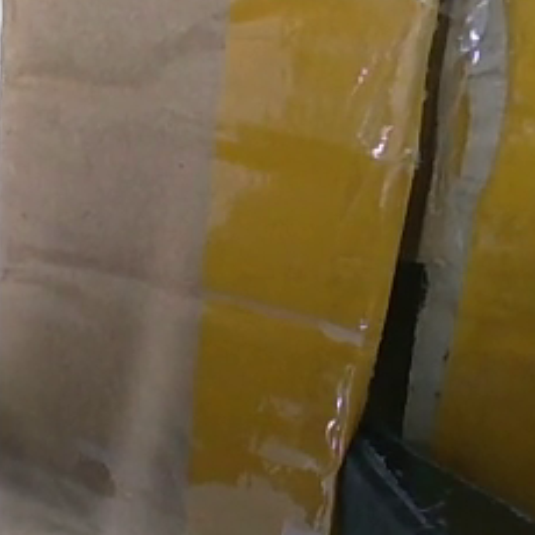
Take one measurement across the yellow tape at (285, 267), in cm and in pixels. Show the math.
Real size ≈ 2.4 cm
Endpoints: (207, 255), (388, 283)
Size in pixels = √((388 − 207)² + (283 − 255)²) = 183 px
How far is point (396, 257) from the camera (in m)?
0.119
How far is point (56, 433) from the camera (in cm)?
14.0
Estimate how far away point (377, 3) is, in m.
0.109
